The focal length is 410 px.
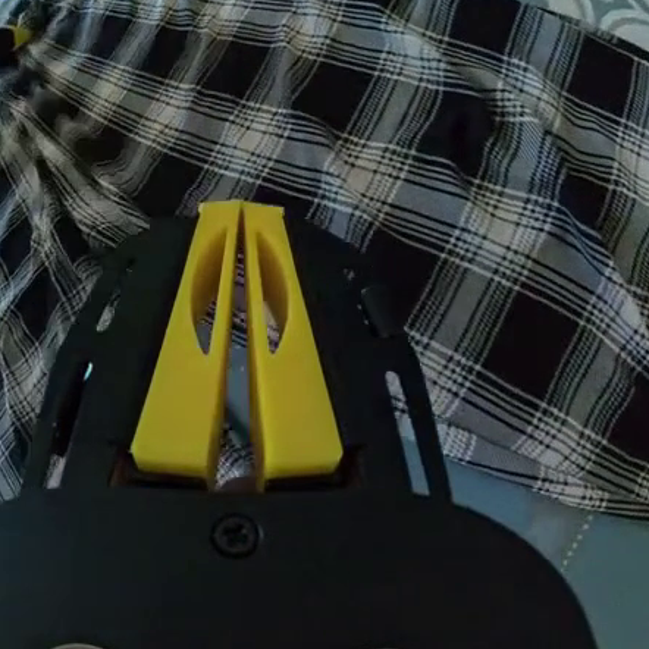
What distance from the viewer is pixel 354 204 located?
21.8cm

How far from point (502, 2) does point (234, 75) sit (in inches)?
7.22

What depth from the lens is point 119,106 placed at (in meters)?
0.257

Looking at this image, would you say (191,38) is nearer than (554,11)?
No

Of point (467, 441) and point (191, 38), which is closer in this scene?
point (467, 441)

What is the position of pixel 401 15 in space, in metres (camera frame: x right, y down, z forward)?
(0.058, -0.184, 0.207)

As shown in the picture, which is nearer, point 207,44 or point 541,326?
point 541,326

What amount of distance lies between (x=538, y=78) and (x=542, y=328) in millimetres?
135

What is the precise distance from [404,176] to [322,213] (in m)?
0.049

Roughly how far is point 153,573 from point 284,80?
0.856 ft

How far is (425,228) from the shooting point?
0.209 m

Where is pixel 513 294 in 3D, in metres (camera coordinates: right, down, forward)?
(0.093, -0.011, 0.198)

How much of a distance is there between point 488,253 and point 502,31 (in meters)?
0.133

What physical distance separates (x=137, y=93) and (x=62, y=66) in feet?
0.396

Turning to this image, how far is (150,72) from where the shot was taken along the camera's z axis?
0.253m

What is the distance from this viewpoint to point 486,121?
201 mm

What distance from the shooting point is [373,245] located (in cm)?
21.4

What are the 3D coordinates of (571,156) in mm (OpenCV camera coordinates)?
(138, -80, 193)

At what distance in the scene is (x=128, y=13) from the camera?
0.855 feet

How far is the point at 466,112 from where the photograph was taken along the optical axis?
20.3cm

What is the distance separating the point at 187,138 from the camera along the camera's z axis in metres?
0.241
